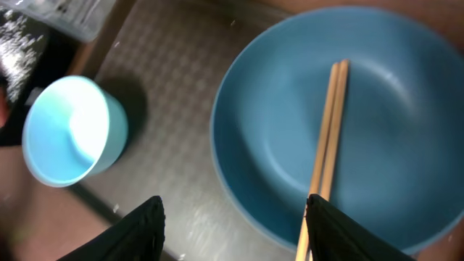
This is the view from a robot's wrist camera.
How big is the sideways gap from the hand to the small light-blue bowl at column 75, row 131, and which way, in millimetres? left 205
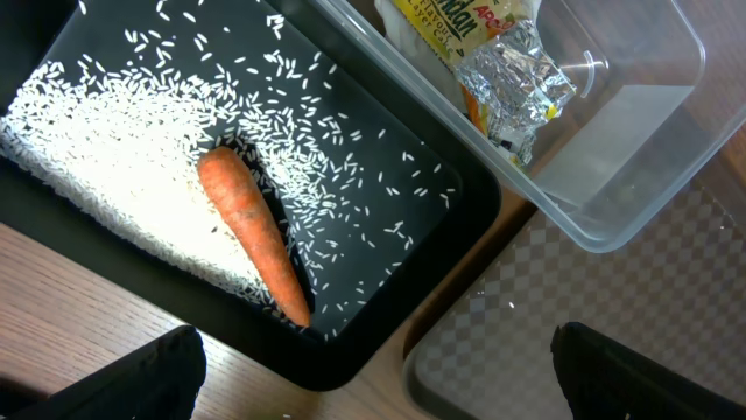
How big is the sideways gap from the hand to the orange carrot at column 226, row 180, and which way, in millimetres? left 85
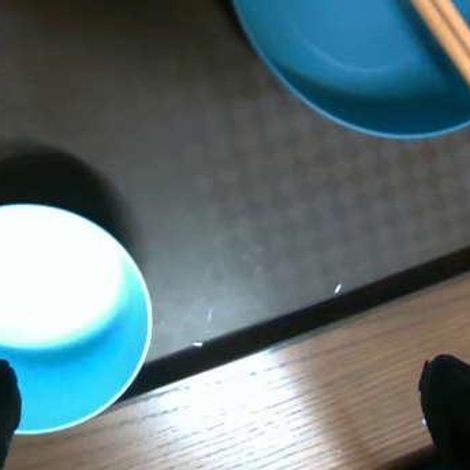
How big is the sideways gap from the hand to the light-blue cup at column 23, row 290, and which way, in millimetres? left 111
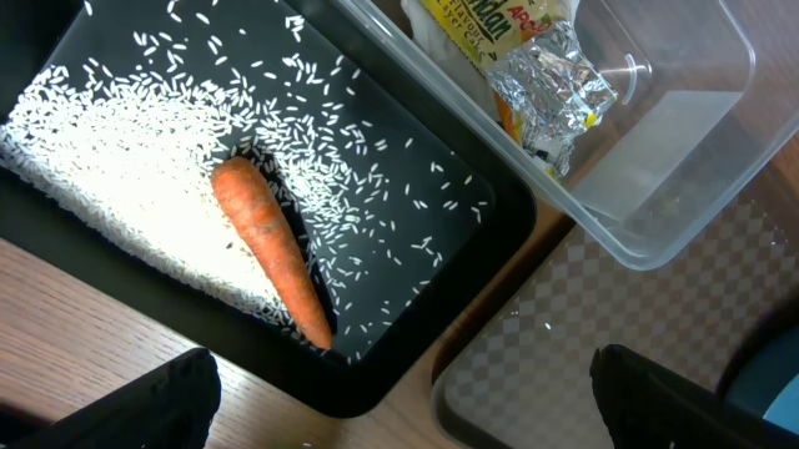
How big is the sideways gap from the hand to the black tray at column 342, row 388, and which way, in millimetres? left 41
